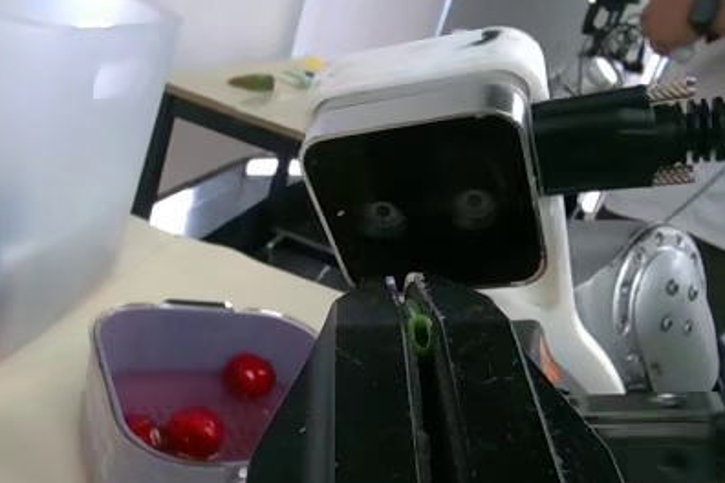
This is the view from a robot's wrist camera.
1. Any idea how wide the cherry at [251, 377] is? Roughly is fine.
3 centimeters
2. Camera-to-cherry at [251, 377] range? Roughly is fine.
45 centimeters
